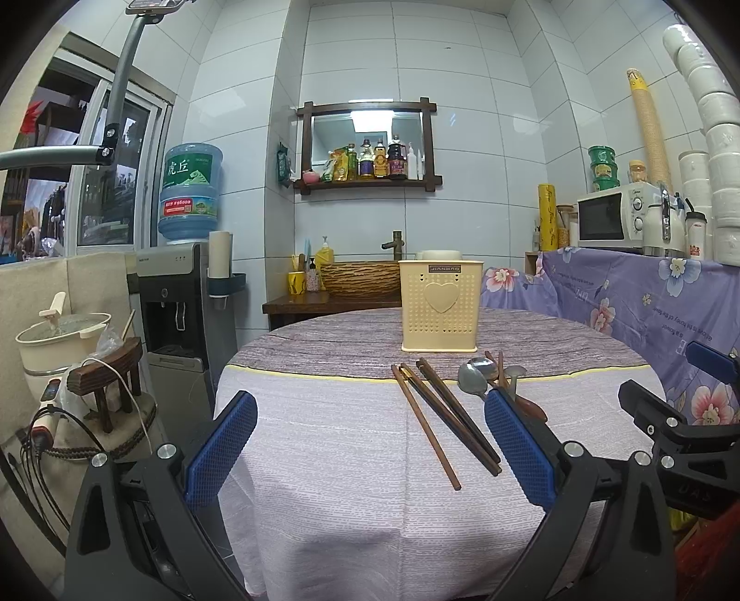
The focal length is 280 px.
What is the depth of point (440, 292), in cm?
45.6
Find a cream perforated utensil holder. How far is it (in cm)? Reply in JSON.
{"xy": [440, 305], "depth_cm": 46.0}
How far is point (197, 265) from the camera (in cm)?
84.4
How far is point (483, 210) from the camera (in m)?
1.407
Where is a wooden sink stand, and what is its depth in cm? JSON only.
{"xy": [324, 300], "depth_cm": 111.6}
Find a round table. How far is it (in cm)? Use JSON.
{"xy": [333, 439], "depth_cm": 24.4}
